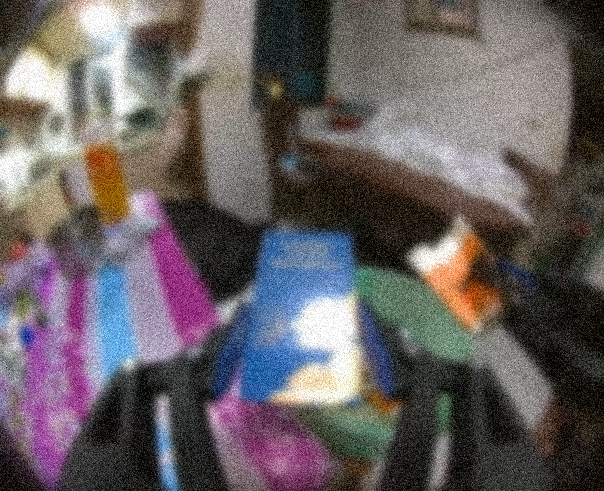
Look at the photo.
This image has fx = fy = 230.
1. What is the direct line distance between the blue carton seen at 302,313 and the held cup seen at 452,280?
12.0 centimetres
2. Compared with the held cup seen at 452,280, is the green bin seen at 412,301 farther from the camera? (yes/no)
Yes
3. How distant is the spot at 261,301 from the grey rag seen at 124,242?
35.7 centimetres
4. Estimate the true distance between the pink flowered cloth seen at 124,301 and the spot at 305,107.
185.1 centimetres
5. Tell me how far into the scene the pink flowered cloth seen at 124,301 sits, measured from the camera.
25.5 centimetres
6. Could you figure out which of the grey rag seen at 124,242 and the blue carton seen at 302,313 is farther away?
The grey rag
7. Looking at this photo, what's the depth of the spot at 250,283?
130.6 centimetres
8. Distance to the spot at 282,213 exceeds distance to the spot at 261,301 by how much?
180.8 centimetres
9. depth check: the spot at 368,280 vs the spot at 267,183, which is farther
The spot at 267,183
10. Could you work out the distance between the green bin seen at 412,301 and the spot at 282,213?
167.4 centimetres
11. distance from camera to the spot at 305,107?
161.4 centimetres
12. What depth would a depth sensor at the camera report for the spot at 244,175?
153.3 centimetres
